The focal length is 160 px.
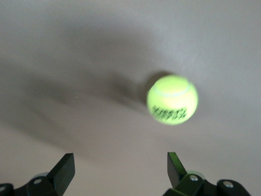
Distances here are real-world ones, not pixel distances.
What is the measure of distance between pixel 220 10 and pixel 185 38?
0.181ft

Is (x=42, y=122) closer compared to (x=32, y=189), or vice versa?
(x=32, y=189)

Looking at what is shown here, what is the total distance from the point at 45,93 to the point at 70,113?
0.050 meters

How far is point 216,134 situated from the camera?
26.4 cm

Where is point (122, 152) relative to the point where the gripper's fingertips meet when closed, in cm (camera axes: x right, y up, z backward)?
(-0.6, -3.7, -12.1)

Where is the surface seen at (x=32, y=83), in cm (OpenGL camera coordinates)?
(-15.9, 2.4, -25.2)

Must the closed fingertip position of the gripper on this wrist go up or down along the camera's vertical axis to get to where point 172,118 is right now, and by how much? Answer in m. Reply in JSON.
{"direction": "up", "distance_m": 0.034}

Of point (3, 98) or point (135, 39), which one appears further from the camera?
point (3, 98)

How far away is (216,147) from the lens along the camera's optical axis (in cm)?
27.2

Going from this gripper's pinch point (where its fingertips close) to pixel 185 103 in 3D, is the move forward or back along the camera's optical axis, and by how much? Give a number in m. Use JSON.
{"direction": "forward", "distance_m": 0.026}

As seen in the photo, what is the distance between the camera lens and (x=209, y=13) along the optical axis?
0.208 m

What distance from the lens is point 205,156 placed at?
0.917ft

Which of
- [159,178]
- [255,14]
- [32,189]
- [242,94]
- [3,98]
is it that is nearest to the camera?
[32,189]

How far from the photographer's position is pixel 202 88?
24.1 cm

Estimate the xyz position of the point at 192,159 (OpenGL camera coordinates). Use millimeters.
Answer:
(110, -110, -283)

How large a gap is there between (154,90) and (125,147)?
13.2 cm

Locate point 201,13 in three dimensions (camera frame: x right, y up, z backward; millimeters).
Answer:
(94, 113, -208)

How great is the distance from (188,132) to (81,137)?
0.185 m

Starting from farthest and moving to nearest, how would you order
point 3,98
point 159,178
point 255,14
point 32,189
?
point 159,178 > point 3,98 > point 255,14 > point 32,189

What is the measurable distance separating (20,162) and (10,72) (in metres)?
0.178

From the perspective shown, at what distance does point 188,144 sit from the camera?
0.273m

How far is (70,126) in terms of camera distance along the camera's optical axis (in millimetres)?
273

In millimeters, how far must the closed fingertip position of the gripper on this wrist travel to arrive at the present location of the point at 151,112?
74

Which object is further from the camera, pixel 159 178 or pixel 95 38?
pixel 159 178

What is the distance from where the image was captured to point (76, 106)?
261mm

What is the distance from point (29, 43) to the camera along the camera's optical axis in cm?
23.2

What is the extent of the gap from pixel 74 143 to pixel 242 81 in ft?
0.963
